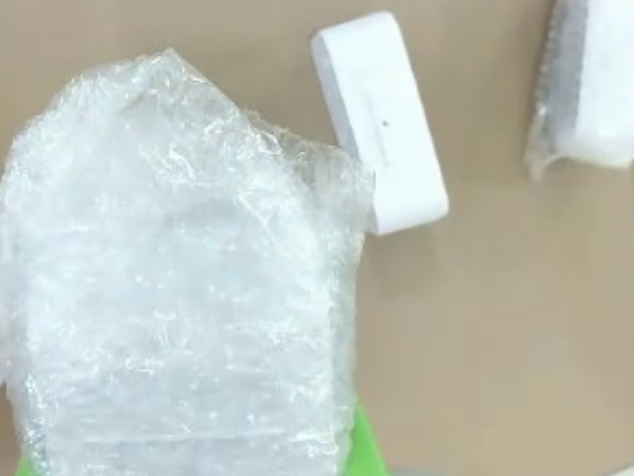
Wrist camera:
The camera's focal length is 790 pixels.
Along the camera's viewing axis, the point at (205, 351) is 10.7 cm out.
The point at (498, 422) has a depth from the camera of 59.0 cm.
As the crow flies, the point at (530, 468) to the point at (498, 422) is 5.2 cm.
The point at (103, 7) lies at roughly 51.3 cm from the camera.
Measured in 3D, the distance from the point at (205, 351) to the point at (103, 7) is 46.1 cm.
